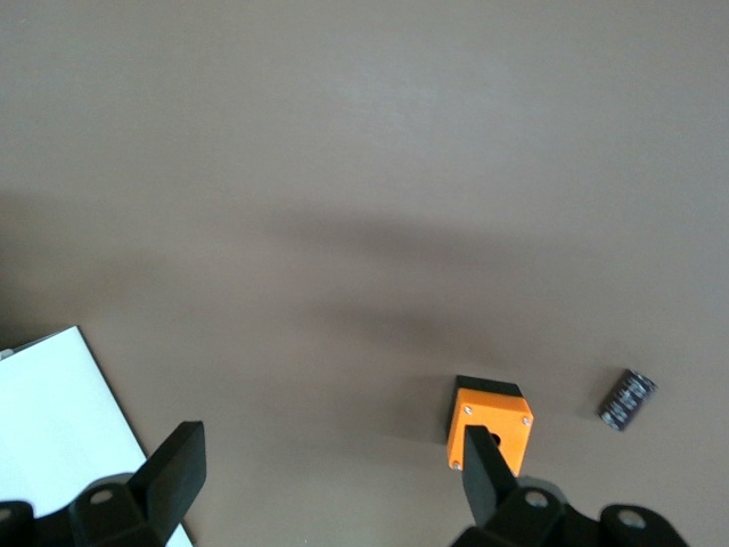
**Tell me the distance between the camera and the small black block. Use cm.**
About 46.4 centimetres

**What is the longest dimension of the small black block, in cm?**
About 6.3 centimetres

